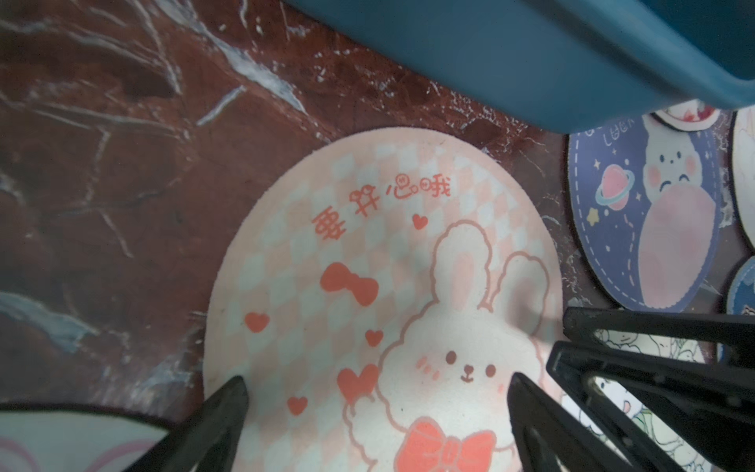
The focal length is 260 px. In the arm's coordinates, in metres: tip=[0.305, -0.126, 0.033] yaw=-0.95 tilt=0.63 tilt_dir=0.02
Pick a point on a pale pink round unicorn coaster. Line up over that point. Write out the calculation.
Pale pink round unicorn coaster: pixel (386, 300)
Spot straight below the gripper: (359, 362)
Offset right in the picture ~ 0.013 m
Offset up in the picture ~ 0.023 m
Picture right, in the arm's axes = (cos(yaw), sin(yaw)) = (cos(-0.95), sin(-0.95)) = (0.582, -0.813)
Picture up, in the arm's axes = (-sin(yaw), cos(yaw)) = (0.813, 0.582)
Move = offset right * picture right + offset up * picture up = 0.013 * (0.582, -0.813) + 0.023 * (0.813, 0.582) = (0.026, 0.003) m
New position = tip + move = (0.305, -0.126) + (0.026, 0.003) = (0.331, -0.123) m
Length of the move = sqrt(0.026**2 + 0.003**2) = 0.026 m
Lined up before the move (within 0.02 m)? 0.026 >= 0.02, so no
